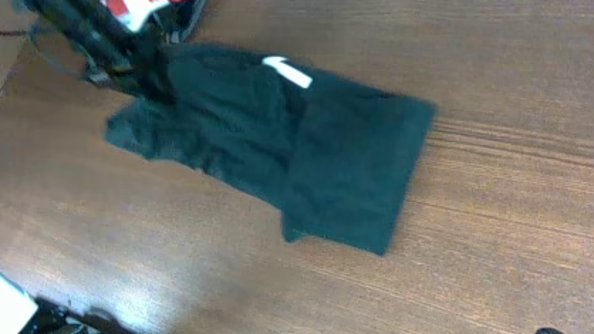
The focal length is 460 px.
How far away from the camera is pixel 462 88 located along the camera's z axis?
531 millimetres

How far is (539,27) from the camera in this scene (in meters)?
0.521

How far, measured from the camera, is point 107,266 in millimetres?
649

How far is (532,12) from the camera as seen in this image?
1.745 feet

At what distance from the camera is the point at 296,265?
0.532 m

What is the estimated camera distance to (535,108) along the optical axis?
488mm

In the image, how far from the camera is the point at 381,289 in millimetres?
481

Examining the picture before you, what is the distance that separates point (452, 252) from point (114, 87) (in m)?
0.437

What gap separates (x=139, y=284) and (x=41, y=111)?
442mm

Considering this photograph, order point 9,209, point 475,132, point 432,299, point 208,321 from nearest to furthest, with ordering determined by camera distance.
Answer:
point 432,299 < point 475,132 < point 208,321 < point 9,209

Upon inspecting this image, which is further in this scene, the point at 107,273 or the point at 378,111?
the point at 107,273

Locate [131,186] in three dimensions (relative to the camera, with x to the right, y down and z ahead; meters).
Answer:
(-0.245, 0.030, 0.689)

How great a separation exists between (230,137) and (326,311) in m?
0.253

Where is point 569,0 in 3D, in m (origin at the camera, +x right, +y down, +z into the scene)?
(0.309, -0.189, 0.518)

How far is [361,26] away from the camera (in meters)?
0.627

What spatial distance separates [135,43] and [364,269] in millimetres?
368

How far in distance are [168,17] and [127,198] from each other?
0.283 metres

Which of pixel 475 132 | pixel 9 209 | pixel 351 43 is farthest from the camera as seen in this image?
pixel 9 209

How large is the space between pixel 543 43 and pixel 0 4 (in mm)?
987

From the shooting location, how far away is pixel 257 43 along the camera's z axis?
695 mm

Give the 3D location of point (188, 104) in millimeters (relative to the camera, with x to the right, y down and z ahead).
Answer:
(-145, -83, 625)

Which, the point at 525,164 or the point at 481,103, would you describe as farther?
the point at 481,103

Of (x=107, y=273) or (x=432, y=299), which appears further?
(x=107, y=273)
